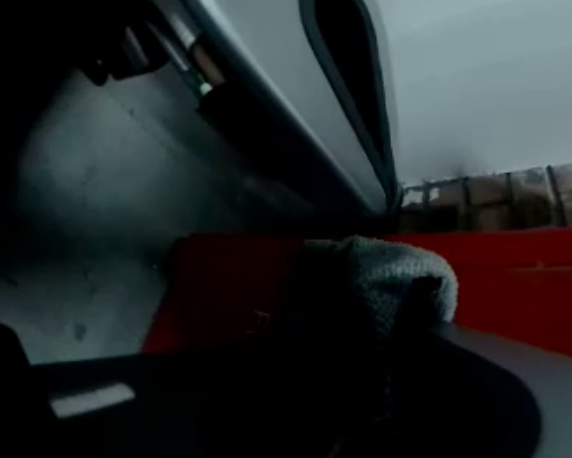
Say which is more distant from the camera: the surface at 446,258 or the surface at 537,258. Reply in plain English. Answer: Between the surface at 446,258 and the surface at 537,258, the one lying at greater depth is the surface at 446,258.
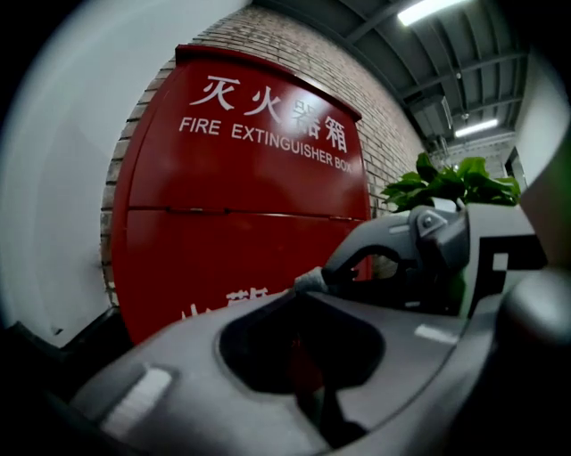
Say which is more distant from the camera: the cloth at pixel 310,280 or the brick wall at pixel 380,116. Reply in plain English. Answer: Between the cloth at pixel 310,280 and the brick wall at pixel 380,116, the one lying at greater depth is the brick wall.
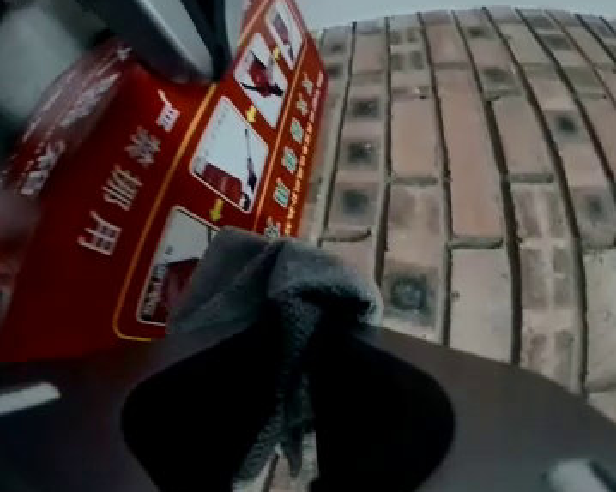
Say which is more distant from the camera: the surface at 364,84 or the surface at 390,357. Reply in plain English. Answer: Between the surface at 364,84 and the surface at 390,357, the one lying at greater depth is the surface at 364,84.
